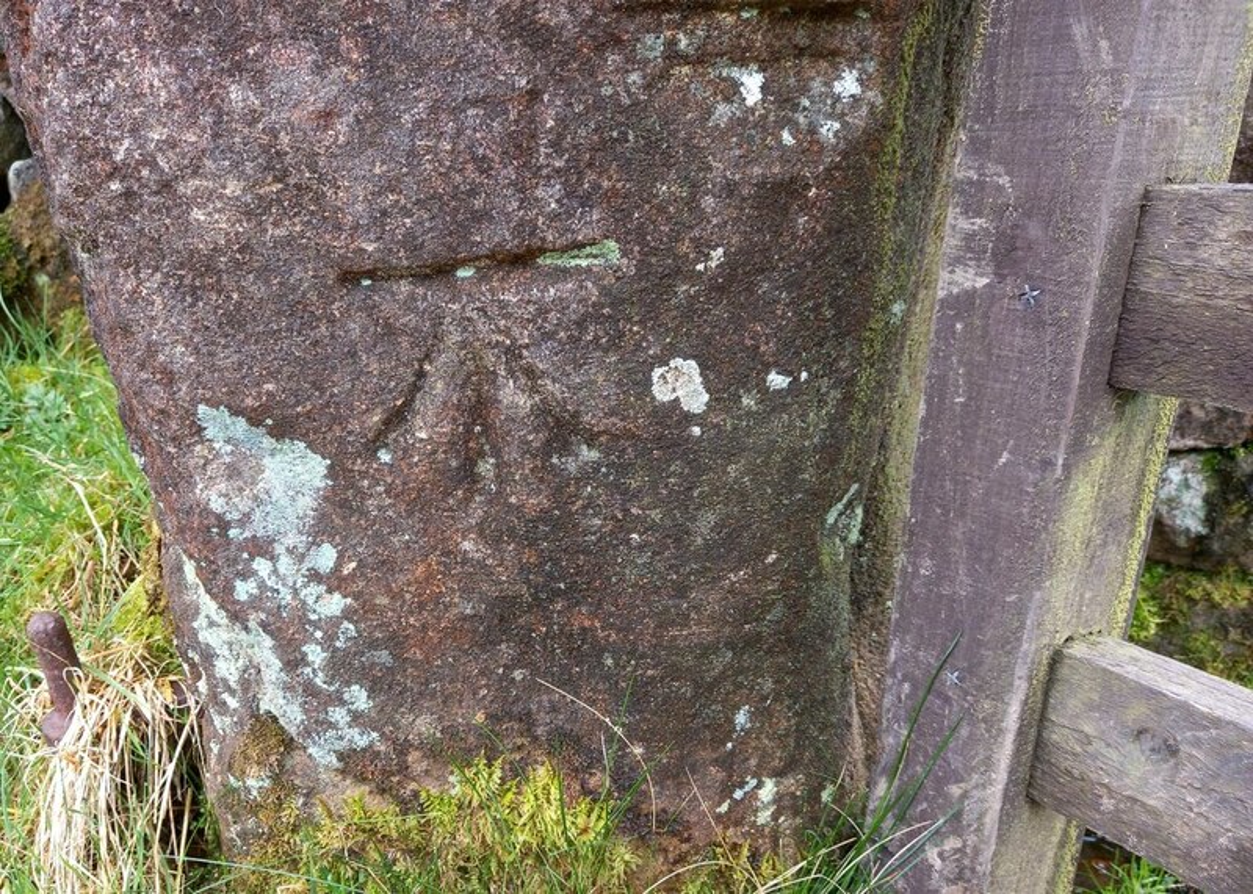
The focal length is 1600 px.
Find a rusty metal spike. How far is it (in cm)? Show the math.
Pixel: (55, 669)
Edges: (49, 612), (60, 741)
Span in the image = √((60 - 49)² + (741 - 612)²) = 129 px
Physical span ≈ 5.6 cm
Distance = focal length · physical span / span in the image = 1600 · 5.6 / 129 = 69.5 cm
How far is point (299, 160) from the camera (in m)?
0.530
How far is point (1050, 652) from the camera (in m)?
0.577
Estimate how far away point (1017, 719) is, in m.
0.581
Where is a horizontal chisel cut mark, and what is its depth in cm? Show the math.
Pixel: (489, 262)
Edges: (335, 277), (621, 249)
Span in the image = √((621 - 335)² + (277 - 249)²) = 287 px
Physical span ≈ 9.8 cm
Distance = focal length · physical span / span in the image = 1600 · 9.8 / 287 = 54.6 cm
